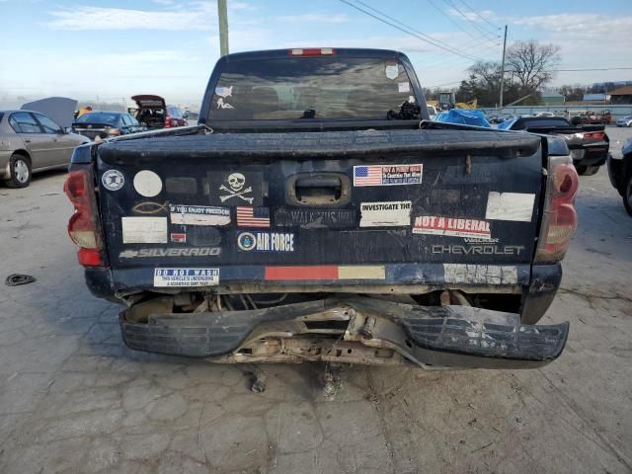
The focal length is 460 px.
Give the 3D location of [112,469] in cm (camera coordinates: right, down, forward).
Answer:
(-104, 118, 235)

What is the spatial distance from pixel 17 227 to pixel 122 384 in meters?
5.70

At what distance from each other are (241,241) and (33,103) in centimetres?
2902

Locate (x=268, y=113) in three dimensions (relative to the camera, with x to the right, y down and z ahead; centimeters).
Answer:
(-43, -112, 417)

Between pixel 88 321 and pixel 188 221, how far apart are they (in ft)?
7.38

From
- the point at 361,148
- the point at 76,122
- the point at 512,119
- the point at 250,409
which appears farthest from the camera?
the point at 76,122

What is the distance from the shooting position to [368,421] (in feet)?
8.84

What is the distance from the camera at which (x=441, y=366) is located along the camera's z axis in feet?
7.94

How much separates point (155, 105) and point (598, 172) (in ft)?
56.4

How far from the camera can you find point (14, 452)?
247 centimetres

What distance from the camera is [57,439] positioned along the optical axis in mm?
2562

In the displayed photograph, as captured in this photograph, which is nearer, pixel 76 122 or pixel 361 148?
pixel 361 148

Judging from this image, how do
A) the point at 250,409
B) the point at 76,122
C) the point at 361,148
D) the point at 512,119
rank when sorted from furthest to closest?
the point at 76,122 > the point at 512,119 > the point at 250,409 > the point at 361,148

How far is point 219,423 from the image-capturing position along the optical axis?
2.70 m

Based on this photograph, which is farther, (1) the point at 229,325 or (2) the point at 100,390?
(2) the point at 100,390

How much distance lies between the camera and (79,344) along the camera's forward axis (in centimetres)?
367

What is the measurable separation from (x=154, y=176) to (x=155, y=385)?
1504 mm

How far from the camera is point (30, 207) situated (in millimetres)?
8906

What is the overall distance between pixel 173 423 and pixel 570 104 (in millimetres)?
76045

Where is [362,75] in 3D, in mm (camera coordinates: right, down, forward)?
(425, -1464, 4184)

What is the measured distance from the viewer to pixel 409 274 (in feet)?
7.97

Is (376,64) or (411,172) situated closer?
(411,172)

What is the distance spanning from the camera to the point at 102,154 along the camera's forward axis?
2.36 metres
